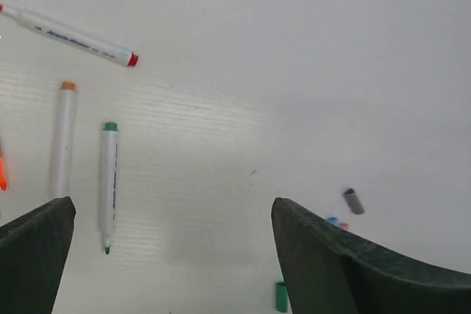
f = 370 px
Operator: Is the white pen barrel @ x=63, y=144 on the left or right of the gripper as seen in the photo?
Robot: left
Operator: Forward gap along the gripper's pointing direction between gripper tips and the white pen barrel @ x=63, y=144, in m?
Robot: 0.115 m
